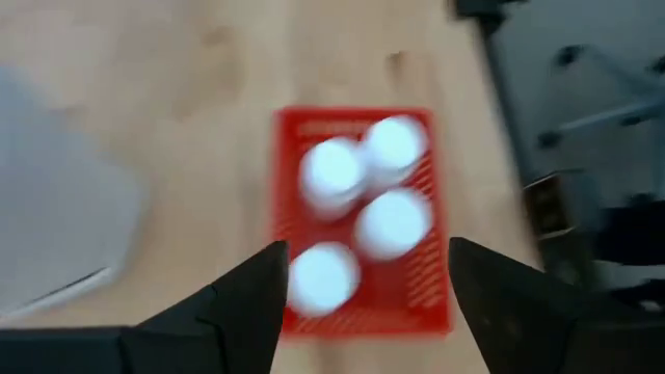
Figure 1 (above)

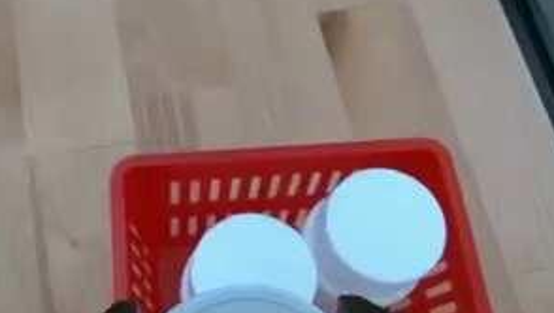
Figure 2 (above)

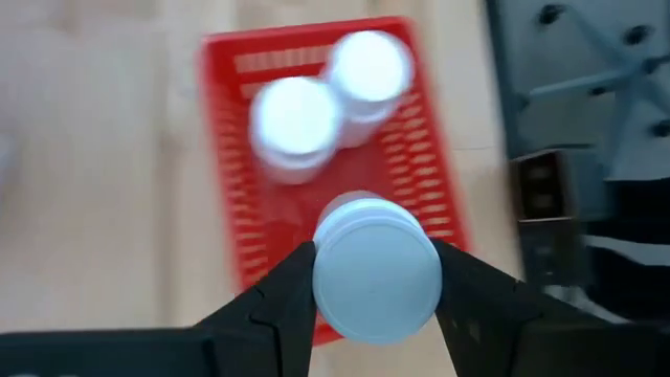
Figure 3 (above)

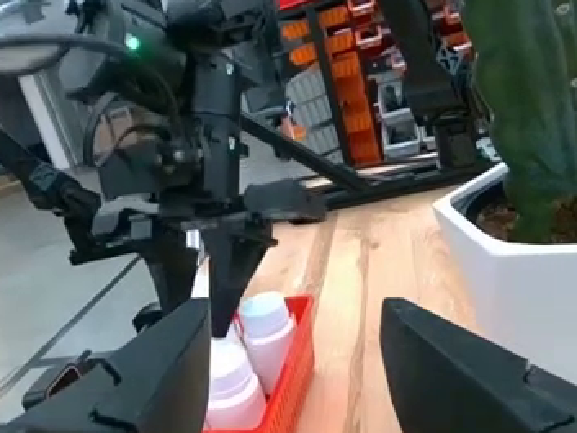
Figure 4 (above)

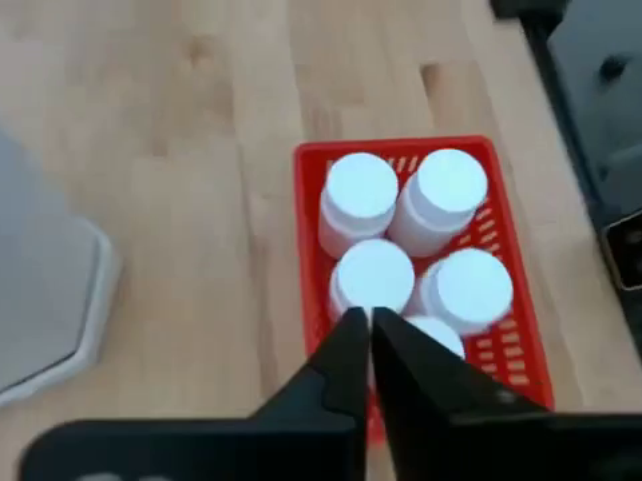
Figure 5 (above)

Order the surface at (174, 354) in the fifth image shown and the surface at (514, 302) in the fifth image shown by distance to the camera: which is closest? The surface at (514, 302) in the fifth image shown.
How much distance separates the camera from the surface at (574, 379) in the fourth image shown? 246 mm.
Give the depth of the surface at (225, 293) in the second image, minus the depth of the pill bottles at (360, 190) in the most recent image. -124 mm.
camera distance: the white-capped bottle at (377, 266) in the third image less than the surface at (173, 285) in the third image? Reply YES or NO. YES.
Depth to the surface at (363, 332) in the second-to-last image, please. 457 mm.
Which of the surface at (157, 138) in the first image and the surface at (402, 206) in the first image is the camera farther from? The surface at (157, 138) in the first image.
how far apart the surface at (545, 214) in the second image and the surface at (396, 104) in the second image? 78 mm.
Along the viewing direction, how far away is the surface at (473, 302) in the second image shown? 197 mm.
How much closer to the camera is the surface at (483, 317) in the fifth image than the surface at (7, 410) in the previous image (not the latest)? 1850 mm.
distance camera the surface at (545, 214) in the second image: 280 mm.
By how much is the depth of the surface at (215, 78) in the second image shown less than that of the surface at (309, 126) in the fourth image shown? 2342 mm.
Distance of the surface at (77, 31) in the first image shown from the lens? 319 mm.
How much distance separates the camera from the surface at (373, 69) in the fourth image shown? 2501 mm.
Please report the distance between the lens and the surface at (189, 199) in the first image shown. 275 mm.
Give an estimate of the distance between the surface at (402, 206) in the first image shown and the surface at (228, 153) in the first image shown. 162 mm.
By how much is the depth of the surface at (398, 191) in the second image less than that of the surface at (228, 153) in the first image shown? 100 mm.
